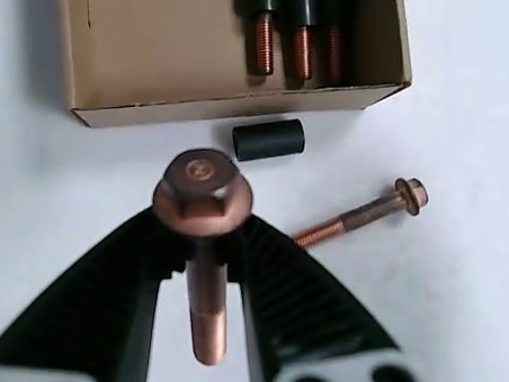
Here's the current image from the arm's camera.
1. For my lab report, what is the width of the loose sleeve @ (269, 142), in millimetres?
Around 18 mm, I'd say.
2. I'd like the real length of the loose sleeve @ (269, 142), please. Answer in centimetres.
Maybe 4 cm.
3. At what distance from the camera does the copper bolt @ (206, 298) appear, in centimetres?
13 cm, roughly.
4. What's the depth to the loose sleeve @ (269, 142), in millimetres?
Its depth is about 269 mm.
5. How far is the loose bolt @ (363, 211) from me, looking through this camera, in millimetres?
The depth is 279 mm.
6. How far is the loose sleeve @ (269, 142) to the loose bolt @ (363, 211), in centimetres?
About 6 cm, straight-line.
